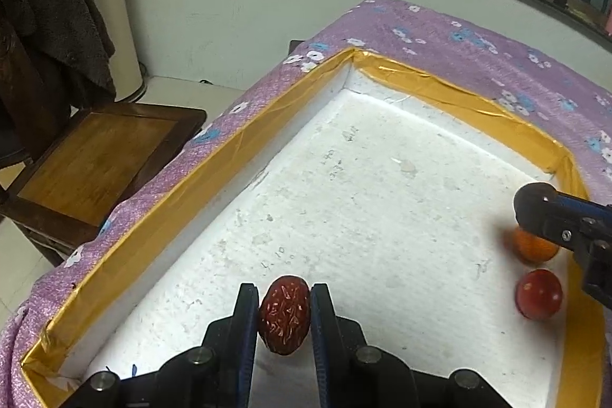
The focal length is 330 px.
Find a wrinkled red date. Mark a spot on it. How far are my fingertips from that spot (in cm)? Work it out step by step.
Where the fingertips would meet: at (282, 293), depth ≈ 13.1 cm
Wrinkled red date: at (284, 322), depth ≈ 10.6 cm
Forward = object depth - fingertip depth = 10.6 - 13.1 = -2.5 cm
Right of the fingertips ≈ 0.1 cm
Down from the fingertips ≈ 0.4 cm
Total distance = √(forward² + right² + down²) = √((-2.5)² + 0.1² + 0.4²) = 2.5 cm
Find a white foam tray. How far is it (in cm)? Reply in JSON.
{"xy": [393, 190], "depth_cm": 19.3}
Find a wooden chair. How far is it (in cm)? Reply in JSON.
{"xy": [102, 163], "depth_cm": 61.0}
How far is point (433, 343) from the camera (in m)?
0.13
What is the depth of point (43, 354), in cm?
8.4
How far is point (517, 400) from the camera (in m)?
0.11
